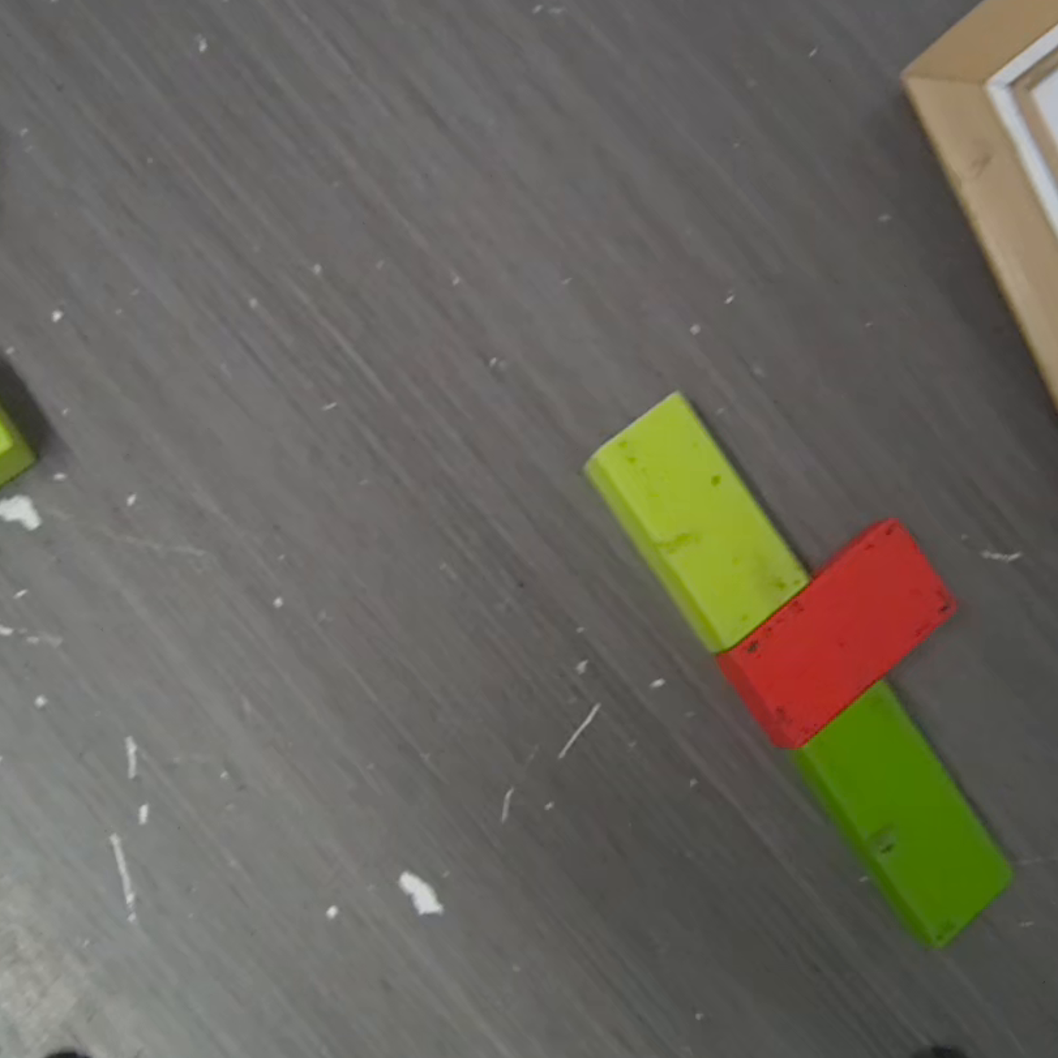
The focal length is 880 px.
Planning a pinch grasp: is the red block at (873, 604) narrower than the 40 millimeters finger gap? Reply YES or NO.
YES
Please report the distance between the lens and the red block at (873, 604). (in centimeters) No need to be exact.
23 centimeters
